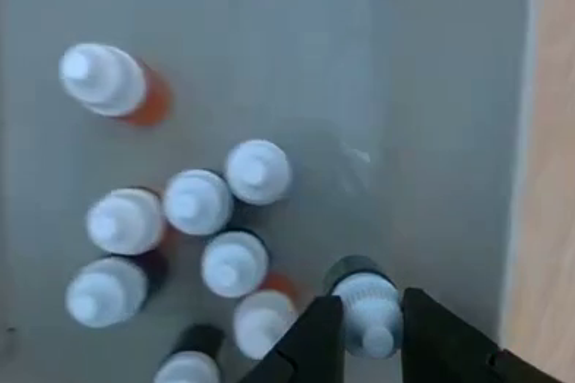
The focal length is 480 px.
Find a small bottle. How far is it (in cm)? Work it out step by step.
Location: (258, 173)
Edge pixels: (226, 172), (290, 172)
Size in the image = 290 - 226 = 64 px
Actual size ≈ 1.7 cm
Distance from the camera = focal length · actual size / size in the image = 480 · 1.7 / 64 = 12.8 cm
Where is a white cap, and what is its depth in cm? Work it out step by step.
Location: (196, 201)
Edge pixels: (198, 170), (198, 234)
Size in the image = 234 - 170 = 64 px
Actual size ≈ 1.8 cm
Distance from the camera = focal length · actual size / size in the image = 480 · 1.8 / 64 = 13.5 cm
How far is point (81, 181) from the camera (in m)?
0.142
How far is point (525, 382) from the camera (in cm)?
6.4
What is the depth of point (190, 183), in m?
0.128
